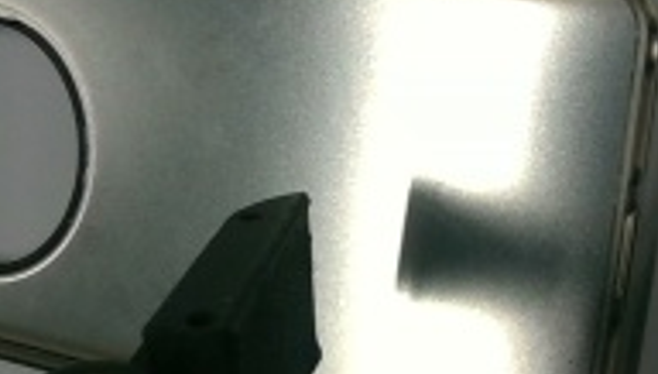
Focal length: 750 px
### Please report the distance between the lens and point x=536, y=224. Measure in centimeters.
around 11.8 centimeters

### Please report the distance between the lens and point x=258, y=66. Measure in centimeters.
around 14.2 centimeters

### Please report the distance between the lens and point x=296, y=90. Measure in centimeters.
around 13.9 centimeters

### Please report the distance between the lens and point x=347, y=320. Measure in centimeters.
around 13.7 centimeters

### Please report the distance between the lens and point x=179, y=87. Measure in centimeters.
around 15.2 centimeters

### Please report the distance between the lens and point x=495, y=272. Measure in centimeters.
around 12.2 centimeters

